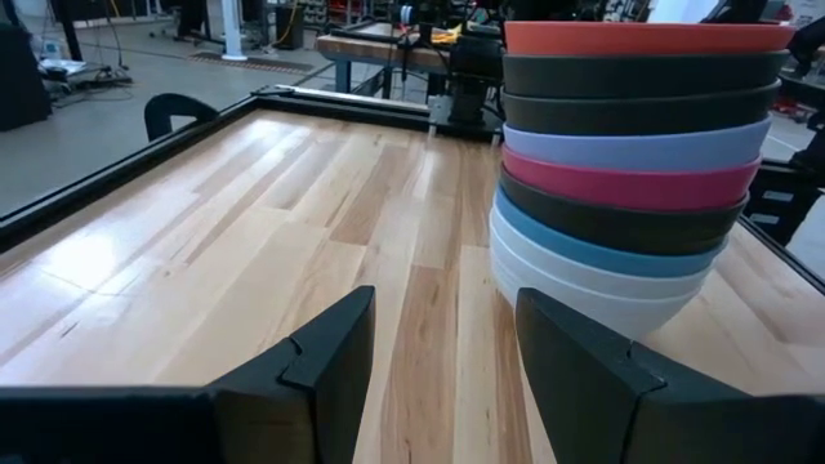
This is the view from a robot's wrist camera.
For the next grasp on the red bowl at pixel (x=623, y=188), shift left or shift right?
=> right
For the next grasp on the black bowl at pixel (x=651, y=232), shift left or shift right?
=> right
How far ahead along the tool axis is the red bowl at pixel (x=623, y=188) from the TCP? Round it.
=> 11 cm
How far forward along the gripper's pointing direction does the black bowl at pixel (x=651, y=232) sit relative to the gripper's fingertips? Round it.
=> 11 cm
